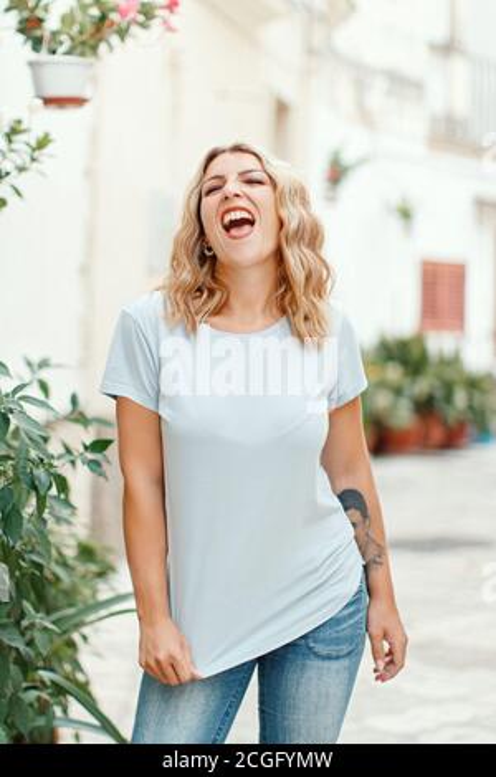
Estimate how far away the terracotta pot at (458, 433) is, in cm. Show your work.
Endpoints: (457, 422), (457, 449)
Actual size ≈ 26.9 cm
Size in pixels = 449 − 422 = 27 px
Focal length ≈ 1580 px
Distance = focal length × actual size ÷ size in pixels = 1580 × 26.9 ÷ 27 = 1574.1 cm
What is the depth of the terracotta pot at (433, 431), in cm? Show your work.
Endpoints: (433, 413), (435, 450)
Actual size ≈ 37.4 cm
Size in pixels = √((435 − 433)² + (450 − 413)²) = 37 px
Distance = focal length × actual size ÷ size in pixels = 1580 × 37.4 ÷ 37 = 1597.1 cm
